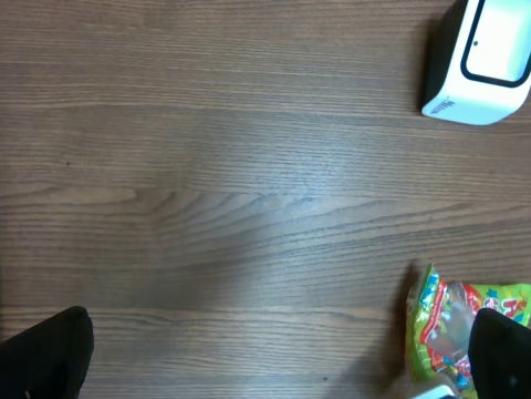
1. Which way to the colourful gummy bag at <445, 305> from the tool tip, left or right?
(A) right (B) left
A
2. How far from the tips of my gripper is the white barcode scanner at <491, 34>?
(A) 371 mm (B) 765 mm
A
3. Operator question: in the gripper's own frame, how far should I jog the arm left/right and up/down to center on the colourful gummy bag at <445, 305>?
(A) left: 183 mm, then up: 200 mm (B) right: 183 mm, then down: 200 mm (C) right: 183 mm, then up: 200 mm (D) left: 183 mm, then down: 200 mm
B
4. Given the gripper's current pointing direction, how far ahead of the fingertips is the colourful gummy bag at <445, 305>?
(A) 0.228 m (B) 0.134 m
A
